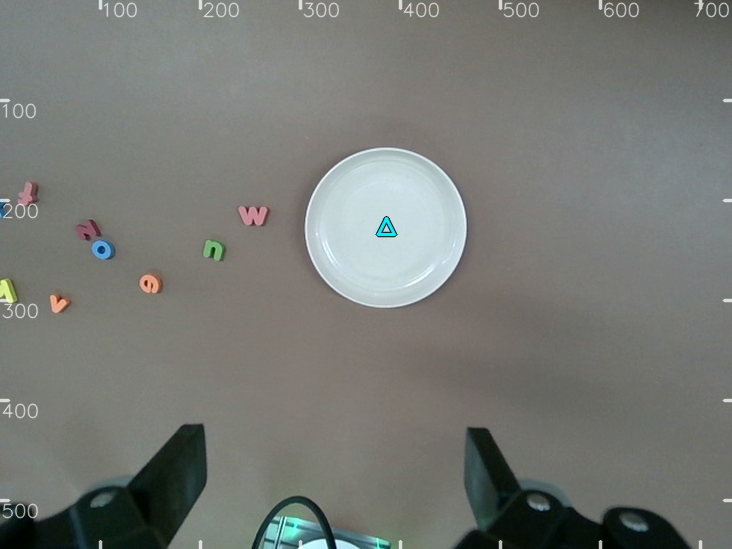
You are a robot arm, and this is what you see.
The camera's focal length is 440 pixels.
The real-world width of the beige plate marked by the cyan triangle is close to 20 cm.
